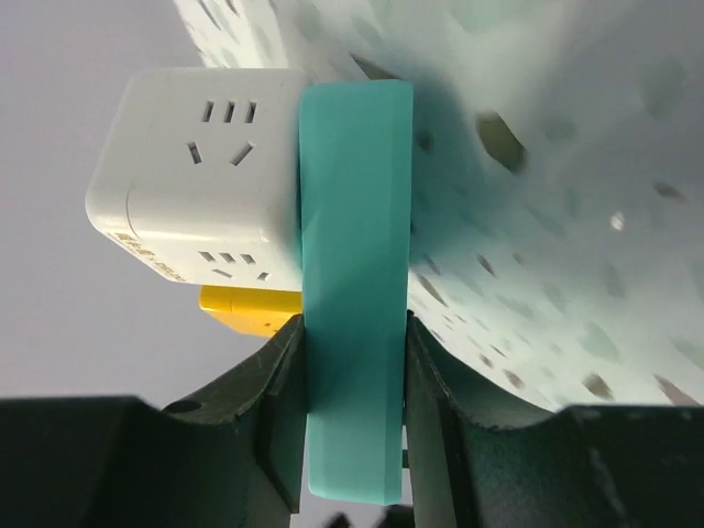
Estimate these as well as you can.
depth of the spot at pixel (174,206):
11.8 cm
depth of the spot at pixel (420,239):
20.2 cm
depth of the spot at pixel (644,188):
9.0 cm
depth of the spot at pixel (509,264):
15.6 cm
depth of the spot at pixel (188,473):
4.9 cm
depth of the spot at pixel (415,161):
15.4 cm
